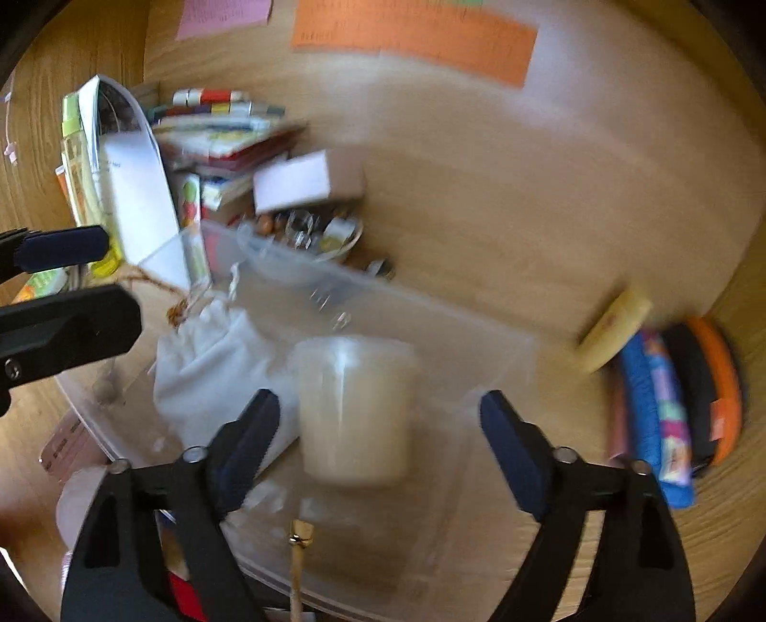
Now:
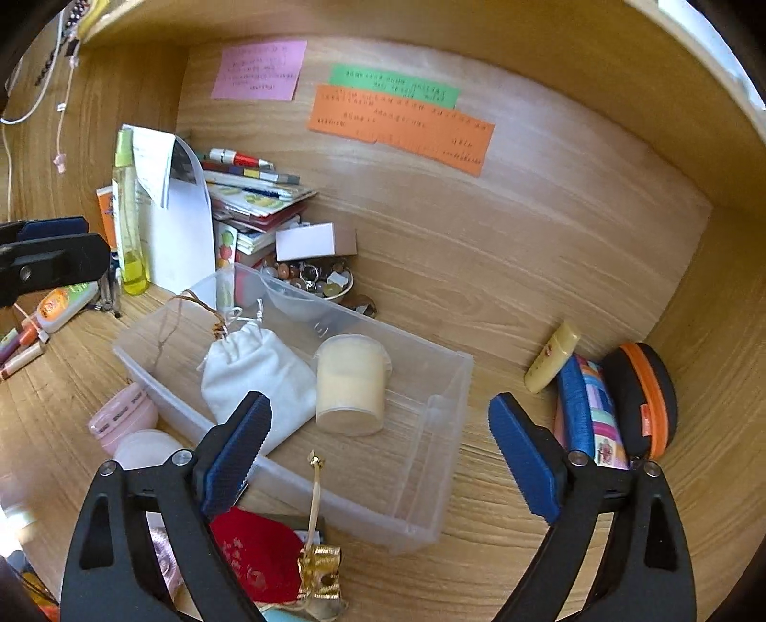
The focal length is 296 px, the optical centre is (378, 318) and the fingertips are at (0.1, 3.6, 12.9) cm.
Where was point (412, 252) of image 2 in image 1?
[438, 192]
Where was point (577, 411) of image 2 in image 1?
[642, 404]
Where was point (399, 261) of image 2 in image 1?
[421, 203]
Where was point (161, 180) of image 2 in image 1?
[92, 132]
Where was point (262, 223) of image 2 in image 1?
[229, 166]
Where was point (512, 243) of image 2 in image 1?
[569, 180]
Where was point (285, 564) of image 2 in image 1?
out of view
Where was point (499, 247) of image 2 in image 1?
[551, 184]
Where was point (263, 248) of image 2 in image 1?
[237, 198]
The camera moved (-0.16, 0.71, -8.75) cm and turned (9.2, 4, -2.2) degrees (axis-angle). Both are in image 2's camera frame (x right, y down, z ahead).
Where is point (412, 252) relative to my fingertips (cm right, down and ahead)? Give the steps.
In image 1: (438, 192)
Lens distortion: small
Without the rotation = (438, 192) rotated by (-9.2, -4, 2.2) degrees = (418, 248)
Shift in x = 418 - 412 = 6 px, too small to triangulate
Estimated depth ≈ 34.9 cm
Right of the camera = (x - centre x) × depth / focal length = (412 - 378) × 34.9 / 296 = 4.0 cm
Down from the camera = (y - centre y) × depth / focal length = (252 - 318) × 34.9 / 296 = -7.8 cm
From the fingertips = (right, down, depth) - fingertips = (4.0, -7.8, 34.9) - (0.1, 3.6, 12.9) = (3.9, -11.4, 22.0) cm
Between the fingers? no
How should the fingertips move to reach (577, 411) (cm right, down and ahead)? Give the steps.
In image 1: (642, 404)
Lens distortion: too large to triangulate
Estimated depth ≈ 25.2 cm
Right of the camera ≈ 21.2 cm
Down from the camera ≈ 10.0 cm
From the fingertips = (right, down, depth) - fingertips = (21.2, 10.0, 25.2) - (0.1, 3.6, 12.9) = (21.1, 6.4, 12.3) cm
Between the fingers? no
